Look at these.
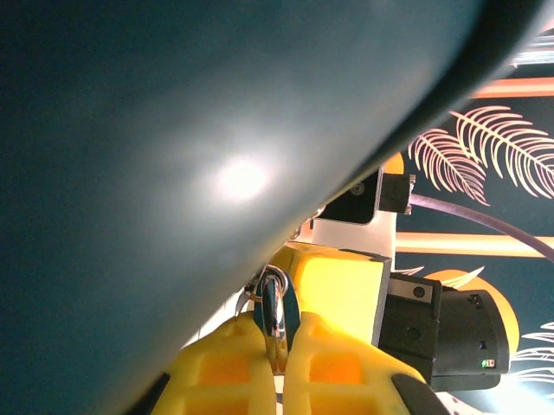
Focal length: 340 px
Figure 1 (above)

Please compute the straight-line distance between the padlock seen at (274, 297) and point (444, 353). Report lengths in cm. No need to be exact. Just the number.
19

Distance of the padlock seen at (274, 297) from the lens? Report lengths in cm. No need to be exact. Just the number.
8

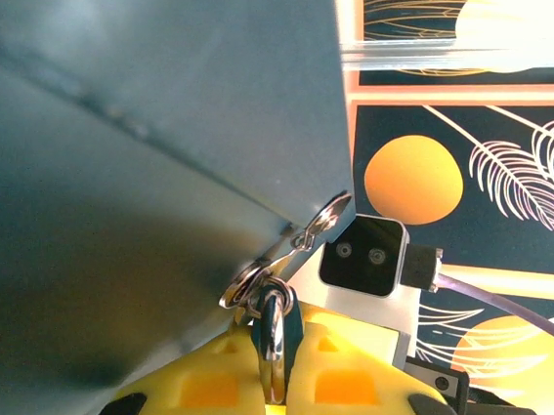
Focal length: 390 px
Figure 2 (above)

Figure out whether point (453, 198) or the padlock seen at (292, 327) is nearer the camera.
padlock seen at (292, 327)

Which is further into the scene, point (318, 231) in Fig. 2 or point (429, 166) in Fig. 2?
point (429, 166) in Fig. 2

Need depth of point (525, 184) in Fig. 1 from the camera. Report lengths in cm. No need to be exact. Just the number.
72

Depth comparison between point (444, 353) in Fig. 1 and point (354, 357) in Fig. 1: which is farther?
point (444, 353) in Fig. 1

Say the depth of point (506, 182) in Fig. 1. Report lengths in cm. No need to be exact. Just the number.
72

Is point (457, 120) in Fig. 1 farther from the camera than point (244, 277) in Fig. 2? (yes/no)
yes

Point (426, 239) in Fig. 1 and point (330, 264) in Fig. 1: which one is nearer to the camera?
point (330, 264) in Fig. 1

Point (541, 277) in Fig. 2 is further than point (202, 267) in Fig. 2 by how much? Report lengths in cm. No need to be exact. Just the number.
59

